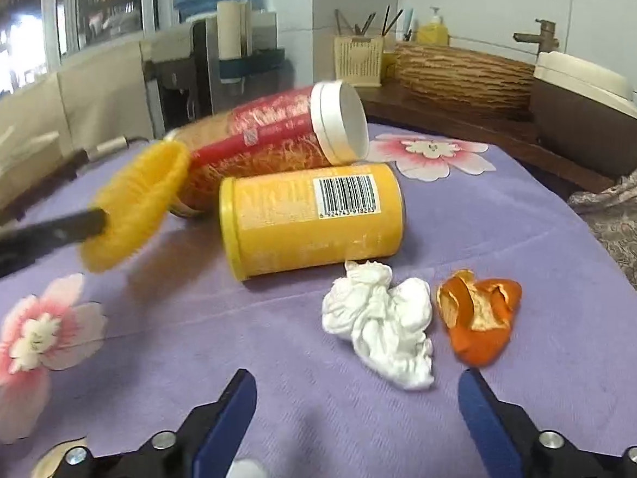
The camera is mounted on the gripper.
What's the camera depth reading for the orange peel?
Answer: 183 mm
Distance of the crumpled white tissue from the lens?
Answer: 163 mm
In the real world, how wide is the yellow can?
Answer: 61 mm
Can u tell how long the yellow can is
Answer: 111 mm
